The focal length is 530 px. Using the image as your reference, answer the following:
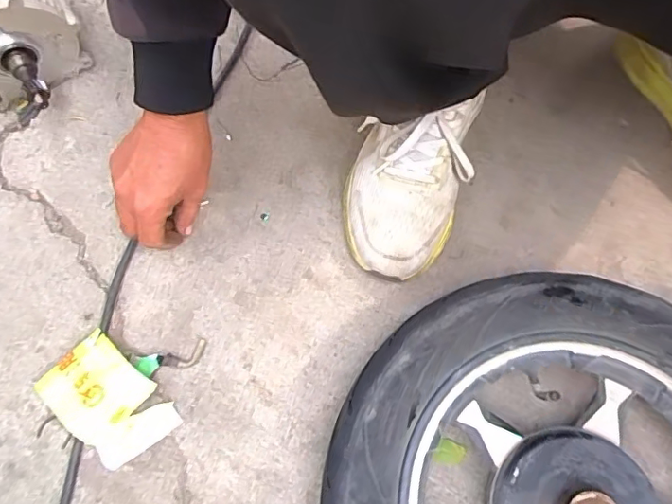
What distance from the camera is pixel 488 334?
1.379ft

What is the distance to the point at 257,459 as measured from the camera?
455 millimetres

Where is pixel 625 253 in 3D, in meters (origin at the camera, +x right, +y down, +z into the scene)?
(0.280, 0.001, 0.510)

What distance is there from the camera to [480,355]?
419 mm

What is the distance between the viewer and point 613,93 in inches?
22.47

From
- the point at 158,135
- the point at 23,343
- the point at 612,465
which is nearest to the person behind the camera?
the point at 612,465

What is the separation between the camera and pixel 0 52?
1.712 feet

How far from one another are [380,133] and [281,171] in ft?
0.386

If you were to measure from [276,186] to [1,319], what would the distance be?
291 millimetres

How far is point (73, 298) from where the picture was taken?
0.505m

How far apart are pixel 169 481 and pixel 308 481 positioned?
0.386 ft

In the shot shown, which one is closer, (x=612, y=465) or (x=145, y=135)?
(x=612, y=465)

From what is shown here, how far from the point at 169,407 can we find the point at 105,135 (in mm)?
304

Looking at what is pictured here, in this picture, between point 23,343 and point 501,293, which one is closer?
point 501,293

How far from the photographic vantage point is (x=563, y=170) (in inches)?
21.51

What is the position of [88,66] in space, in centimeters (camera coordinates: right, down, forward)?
(-28.2, -21.1, 60.1)

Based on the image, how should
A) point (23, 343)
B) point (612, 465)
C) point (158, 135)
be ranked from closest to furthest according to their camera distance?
point (612, 465)
point (158, 135)
point (23, 343)

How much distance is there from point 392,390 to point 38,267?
364mm

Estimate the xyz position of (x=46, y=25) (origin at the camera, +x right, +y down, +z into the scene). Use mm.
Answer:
(-291, -228, 531)

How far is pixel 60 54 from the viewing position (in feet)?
1.855

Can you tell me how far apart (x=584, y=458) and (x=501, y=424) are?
6.3cm

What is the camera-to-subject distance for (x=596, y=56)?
0.581 metres

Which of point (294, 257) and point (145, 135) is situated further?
point (294, 257)
